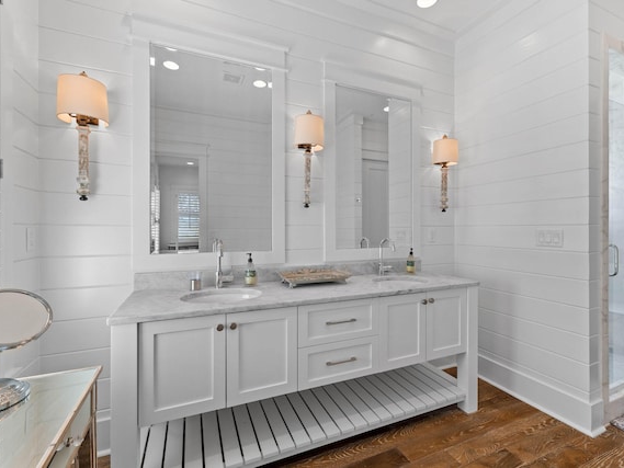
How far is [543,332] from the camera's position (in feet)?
6.78

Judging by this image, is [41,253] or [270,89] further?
[270,89]

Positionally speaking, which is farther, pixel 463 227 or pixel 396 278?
pixel 463 227

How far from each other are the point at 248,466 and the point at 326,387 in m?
0.72

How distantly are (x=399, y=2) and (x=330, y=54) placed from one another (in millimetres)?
656

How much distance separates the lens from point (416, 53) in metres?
2.58

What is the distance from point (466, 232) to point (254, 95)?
203 centimetres

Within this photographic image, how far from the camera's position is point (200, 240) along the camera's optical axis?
6.42ft

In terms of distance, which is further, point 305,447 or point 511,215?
point 511,215

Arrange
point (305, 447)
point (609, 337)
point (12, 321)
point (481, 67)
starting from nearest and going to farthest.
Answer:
point (12, 321), point (305, 447), point (609, 337), point (481, 67)

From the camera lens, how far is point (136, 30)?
1791mm

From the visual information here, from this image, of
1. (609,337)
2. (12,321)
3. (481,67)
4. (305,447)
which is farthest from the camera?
(481,67)

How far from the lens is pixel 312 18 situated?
2222 mm

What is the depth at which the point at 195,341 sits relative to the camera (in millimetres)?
1404

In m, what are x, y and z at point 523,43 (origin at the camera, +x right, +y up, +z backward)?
(1.52, 1.37, -2.19)

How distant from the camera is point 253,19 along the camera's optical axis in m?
2.06

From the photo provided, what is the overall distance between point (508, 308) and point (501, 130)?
4.45 ft

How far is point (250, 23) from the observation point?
2058 millimetres

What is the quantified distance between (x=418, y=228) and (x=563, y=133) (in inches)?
44.5

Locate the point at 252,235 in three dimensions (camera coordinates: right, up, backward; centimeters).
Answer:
(-39, -1, -208)

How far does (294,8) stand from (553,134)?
6.37 ft

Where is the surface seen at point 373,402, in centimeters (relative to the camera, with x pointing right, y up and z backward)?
(38, -105, -192)

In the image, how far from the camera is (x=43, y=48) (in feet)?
5.46
